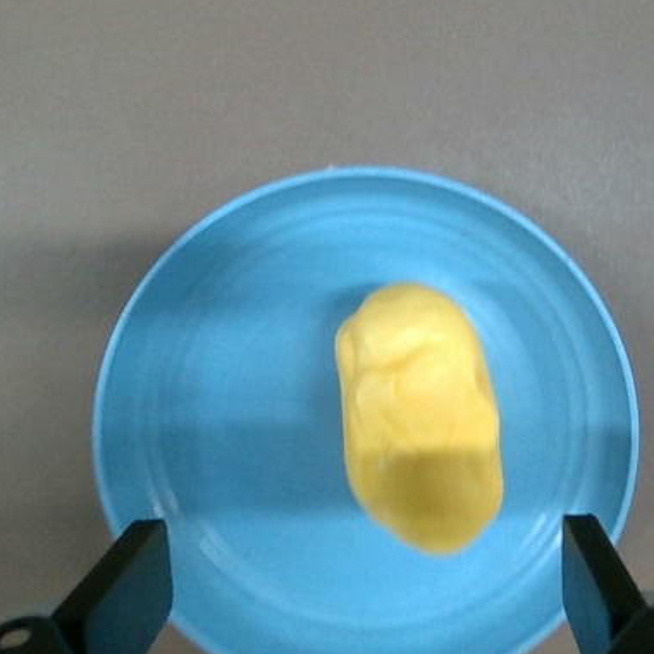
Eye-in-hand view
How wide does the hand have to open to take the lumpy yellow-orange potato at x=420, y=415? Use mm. 51
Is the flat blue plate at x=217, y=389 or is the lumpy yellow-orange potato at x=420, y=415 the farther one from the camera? flat blue plate
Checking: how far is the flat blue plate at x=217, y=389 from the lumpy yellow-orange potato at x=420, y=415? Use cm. 8.8
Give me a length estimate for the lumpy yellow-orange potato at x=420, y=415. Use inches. 3.5
